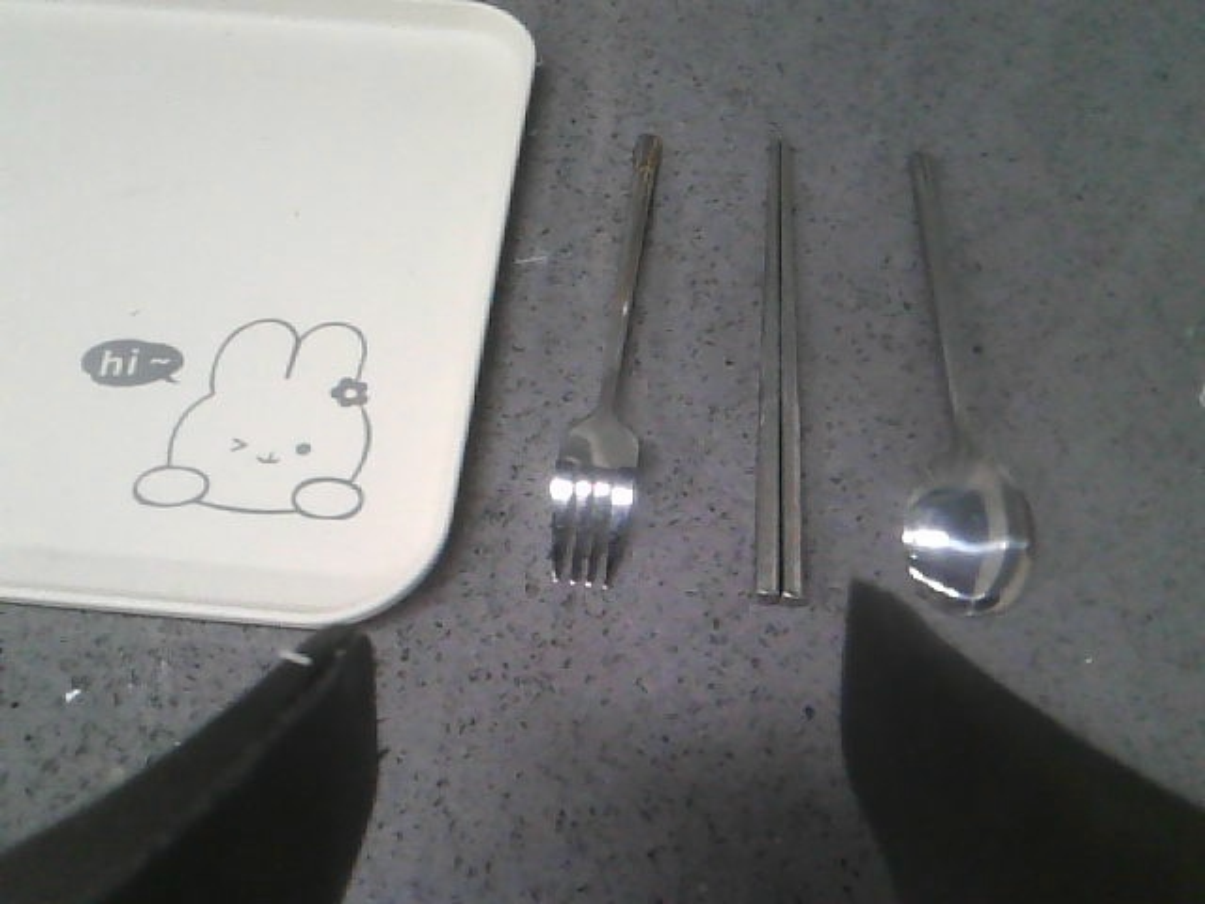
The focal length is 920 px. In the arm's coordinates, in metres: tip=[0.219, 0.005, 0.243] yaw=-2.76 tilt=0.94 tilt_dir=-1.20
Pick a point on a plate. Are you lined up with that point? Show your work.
Plate: pixel (257, 193)
Spot straight below the gripper: (614, 864)
Error right in the picture ≈ -0.126 m
Error up in the picture ≈ 0.223 m
Picture right, in the arm's axes = (cos(yaw), sin(yaw)) = (cos(-2.76), sin(-2.76)) = (-0.928, -0.372)
Picture up, in the arm's axes = (-sin(yaw), cos(yaw)) = (0.372, -0.928)
Move = error right * picture right + error up * picture up = -0.126 * (-0.928, -0.372) + 0.223 * (0.372, -0.928) = (0.200, -0.160) m
Goal = tip + move = (0.219, 0.005) + (0.200, -0.160) = (0.419, -0.155) m
Length of the move = sqrt(0.200^2 + (-0.160)^2) = 0.256 m
Lined up (within 0.02 m)? 0.256 >= 0.02, so no
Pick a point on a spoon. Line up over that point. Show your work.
Spoon: pixel (968, 526)
Spot straight below the gripper: (614, 864)
Error right in the picture ≈ 0.106 m
Error up in the picture ≈ 0.089 m
Picture right, in the arm's axes = (cos(yaw), sin(yaw)) = (cos(-2.76), sin(-2.76)) = (-0.928, -0.372)
Picture up, in the arm's axes = (-sin(yaw), cos(yaw)) = (0.372, -0.928)
Move = error right * picture right + error up * picture up = 0.106 * (-0.928, -0.372) + 0.089 * (0.372, -0.928) = (-0.065, -0.122) m
Goal = tip + move = (0.219, 0.005) + (-0.065, -0.122) = (0.154, -0.117) m
Length of the move = sqrt((-0.065)^2 + (-0.122)^2) = 0.138 m
Already lined up (within 0.02 m)? 0.138 >= 0.02, so no
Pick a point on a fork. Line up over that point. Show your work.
Fork: pixel (592, 488)
Spot straight below the gripper: (614, 864)
Error right in the picture ≈ -0.005 m
Error up in the picture ≈ 0.101 m
Picture right, in the arm's axes = (cos(yaw), sin(yaw)) = (cos(-2.76), sin(-2.76)) = (-0.928, -0.372)
Picture up, in the arm's axes = (-sin(yaw), cos(yaw)) = (0.372, -0.928)
Move = error right * picture right + error up * picture up = -0.005 * (-0.928, -0.372) + 0.101 * (0.372, -0.928) = (0.042, -0.092) m
Goal = tip + move = (0.219, 0.005) + (0.042, -0.092) = (0.261, -0.087) m
Length of the move = sqrt(0.042^2 + (-0.092)^2) = 0.101 m
Already lined up (within 0.02 m)? 0.101 >= 0.02, so no
